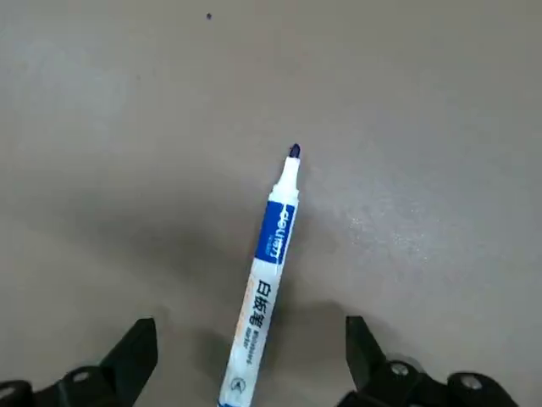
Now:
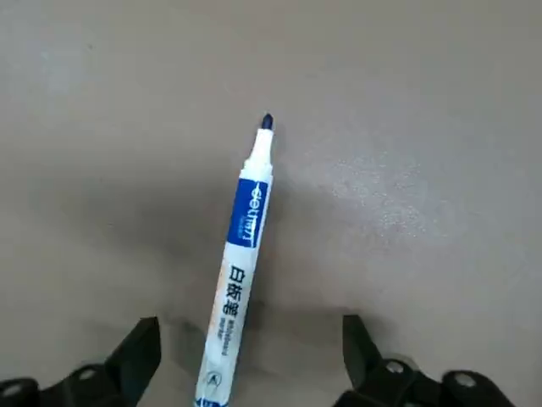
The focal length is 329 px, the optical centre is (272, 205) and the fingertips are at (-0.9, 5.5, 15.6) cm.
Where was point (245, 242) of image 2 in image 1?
[272, 258]
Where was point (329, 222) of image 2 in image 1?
[348, 243]
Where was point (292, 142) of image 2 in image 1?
[316, 169]
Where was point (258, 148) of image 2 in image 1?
[286, 175]
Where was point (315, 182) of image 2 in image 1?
[336, 206]
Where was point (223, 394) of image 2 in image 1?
[246, 399]
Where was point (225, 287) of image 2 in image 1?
[252, 299]
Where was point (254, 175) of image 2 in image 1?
[282, 199]
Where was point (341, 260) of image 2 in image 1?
[358, 278]
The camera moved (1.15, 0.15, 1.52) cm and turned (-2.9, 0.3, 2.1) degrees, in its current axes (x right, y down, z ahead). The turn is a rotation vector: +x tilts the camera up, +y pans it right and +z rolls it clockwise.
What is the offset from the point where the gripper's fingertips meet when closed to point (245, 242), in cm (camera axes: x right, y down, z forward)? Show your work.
In image 1: (272, 258)
Lens distortion: small
With the camera's turn undone = (272, 258) rotated by (2.9, -0.3, -2.1) degrees = (272, 241)
Shift in x = 272 - 245 = 27 px
Pixels from centre = 272 - 272 = 0 px
Depth = (focal length * move right - pixels from centre * move ahead) / shift = (329 * 1.15 - 0 * 1.52) / 27 = (378.35 - 0) / 27 = 378.35 / 27 = 14.0 cm
Right of the camera = (x - centre x) * depth / focal length = (245 - 272) * 14.0 / 329 = -1.1 cm
Down from the camera = (y - centre y) * depth / focal length = (242 - 205) * 14.0 / 329 = 1.6 cm
From the fingertips = (right, down, depth) - fingertips = (-1.1, 1.6, 14.0) - (-0.9, 5.5, 15.6) = (-0.2, -3.9, -1.6) cm
Between the fingers? no
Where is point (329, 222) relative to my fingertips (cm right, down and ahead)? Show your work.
In image 1: (348, 243)
Lens distortion: small
With the camera's turn undone = (348, 243) rotated by (2.9, -0.3, -2.1) degrees = (347, 223)
Shift in x = 347 - 329 = 18 px
Pixels from centre = 347 - 272 = 75 px
Depth = (focal length * move right - pixels from centre * move ahead) / shift = (329 * 1.15 - 75 * 1.52) / 18 = (378.35 - 114) / 18 = 264.35 / 18 = 14.7 cm
Right of the camera = (x - centre x) * depth / focal length = (329 - 272) * 14.7 / 329 = 2.5 cm
Down from the camera = (y - centre y) * depth / focal length = (222 - 205) * 14.7 / 329 = 0.8 cm
From the fingertips = (right, down, depth) - fingertips = (2.5, 0.8, 14.7) - (-0.9, 5.5, 15.6) = (3.4, -4.7, -0.9) cm
Between the fingers? no
